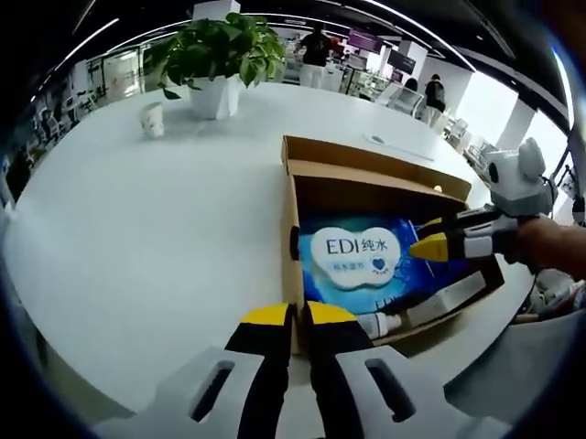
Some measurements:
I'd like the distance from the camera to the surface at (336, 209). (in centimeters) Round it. 22
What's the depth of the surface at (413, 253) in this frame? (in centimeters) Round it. 18
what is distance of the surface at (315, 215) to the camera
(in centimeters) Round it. 22
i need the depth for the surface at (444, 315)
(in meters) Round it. 0.14
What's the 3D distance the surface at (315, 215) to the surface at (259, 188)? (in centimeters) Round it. 11
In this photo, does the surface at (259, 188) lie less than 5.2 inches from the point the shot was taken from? No
